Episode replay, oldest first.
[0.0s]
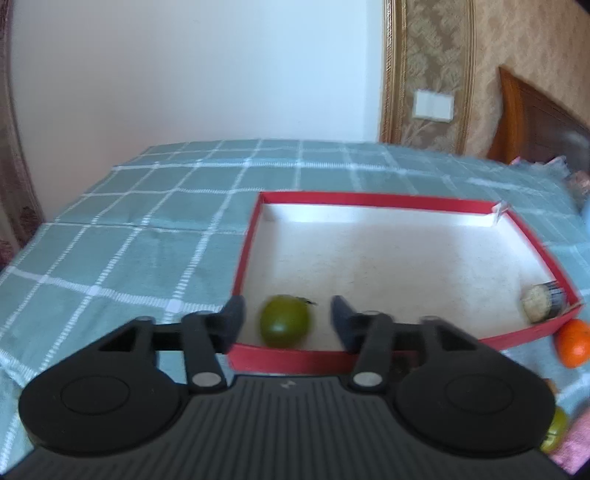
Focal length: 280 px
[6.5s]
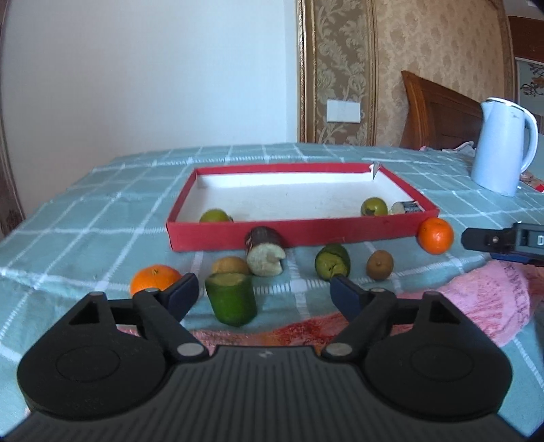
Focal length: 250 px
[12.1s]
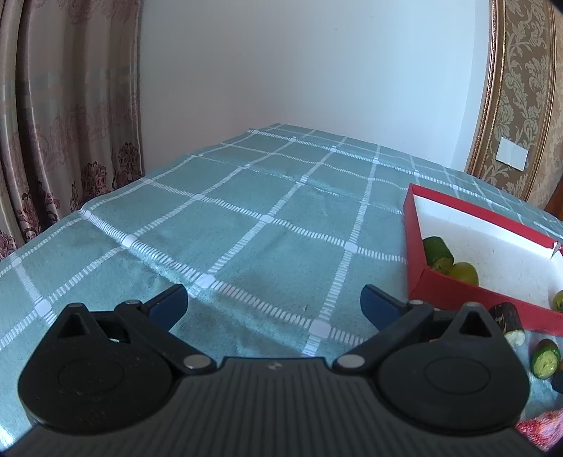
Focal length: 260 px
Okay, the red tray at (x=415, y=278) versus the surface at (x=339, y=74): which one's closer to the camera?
red tray at (x=415, y=278)
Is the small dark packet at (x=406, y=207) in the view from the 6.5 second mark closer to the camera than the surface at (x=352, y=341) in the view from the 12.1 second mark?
no
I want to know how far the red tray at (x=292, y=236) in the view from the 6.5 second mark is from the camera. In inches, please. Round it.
10
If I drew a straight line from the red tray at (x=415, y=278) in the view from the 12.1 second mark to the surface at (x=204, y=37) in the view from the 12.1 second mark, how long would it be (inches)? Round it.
36
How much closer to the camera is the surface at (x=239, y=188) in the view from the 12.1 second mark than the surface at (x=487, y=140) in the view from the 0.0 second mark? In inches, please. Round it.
24
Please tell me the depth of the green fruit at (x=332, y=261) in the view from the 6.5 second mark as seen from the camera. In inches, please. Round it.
8
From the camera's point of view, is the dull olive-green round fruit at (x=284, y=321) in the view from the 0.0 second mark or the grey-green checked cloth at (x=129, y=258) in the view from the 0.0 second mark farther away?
grey-green checked cloth
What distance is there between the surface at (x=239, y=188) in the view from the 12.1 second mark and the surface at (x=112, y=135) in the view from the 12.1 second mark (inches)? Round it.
31
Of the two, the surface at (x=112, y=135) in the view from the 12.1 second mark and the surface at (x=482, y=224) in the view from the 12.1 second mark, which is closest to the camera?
surface at (x=482, y=224) in the view from the 12.1 second mark
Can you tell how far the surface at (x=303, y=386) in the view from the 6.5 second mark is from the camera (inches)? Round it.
2
